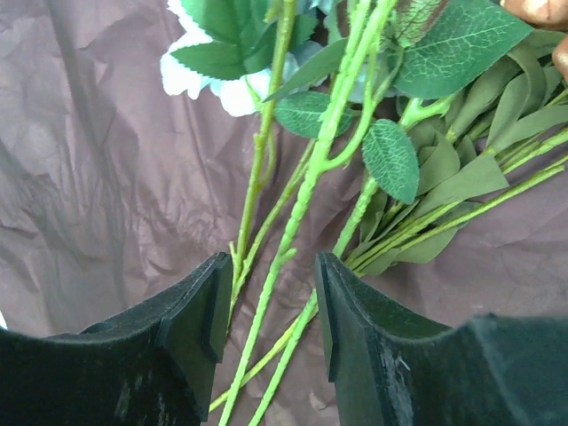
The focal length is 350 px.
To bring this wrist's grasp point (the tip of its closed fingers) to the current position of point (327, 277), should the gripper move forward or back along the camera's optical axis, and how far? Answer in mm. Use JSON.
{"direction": "back", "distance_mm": 31}

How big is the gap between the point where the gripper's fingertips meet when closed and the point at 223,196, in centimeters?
7.0

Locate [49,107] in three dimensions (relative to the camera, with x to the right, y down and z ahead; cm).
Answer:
(-17.5, -7.9, 25.3)

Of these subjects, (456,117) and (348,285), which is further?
(456,117)

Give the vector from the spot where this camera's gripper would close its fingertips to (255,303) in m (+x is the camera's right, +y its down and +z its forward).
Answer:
(-0.013, 0.034, 0.060)

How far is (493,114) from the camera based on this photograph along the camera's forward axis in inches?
4.93

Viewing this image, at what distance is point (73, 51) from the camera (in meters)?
0.221

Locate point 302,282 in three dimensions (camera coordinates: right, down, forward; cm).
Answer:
(0.8, 3.7, 19.3)

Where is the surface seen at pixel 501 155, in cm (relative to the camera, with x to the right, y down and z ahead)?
(8.0, -2.2, 12.9)

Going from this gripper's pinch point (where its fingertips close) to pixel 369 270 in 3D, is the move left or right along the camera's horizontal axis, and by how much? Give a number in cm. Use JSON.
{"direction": "right", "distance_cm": 4.6}

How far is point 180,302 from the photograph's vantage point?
0.090 m

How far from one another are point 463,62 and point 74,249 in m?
0.300

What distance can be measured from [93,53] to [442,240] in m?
0.227

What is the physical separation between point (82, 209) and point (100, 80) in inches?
4.02

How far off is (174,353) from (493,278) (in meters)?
0.136

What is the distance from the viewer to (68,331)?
31.2 centimetres

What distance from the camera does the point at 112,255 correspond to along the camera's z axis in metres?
0.261

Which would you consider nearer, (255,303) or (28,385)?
(28,385)

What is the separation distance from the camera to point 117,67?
0.689 feet

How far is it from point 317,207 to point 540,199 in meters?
0.095

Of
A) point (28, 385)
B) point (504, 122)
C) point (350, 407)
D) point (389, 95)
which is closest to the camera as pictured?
point (28, 385)

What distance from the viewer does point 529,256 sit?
0.465 feet

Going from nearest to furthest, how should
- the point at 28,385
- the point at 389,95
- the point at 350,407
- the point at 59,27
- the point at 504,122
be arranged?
the point at 28,385, the point at 350,407, the point at 504,122, the point at 389,95, the point at 59,27

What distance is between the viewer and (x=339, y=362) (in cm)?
9.6

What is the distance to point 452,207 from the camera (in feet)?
0.446

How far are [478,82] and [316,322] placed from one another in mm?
139
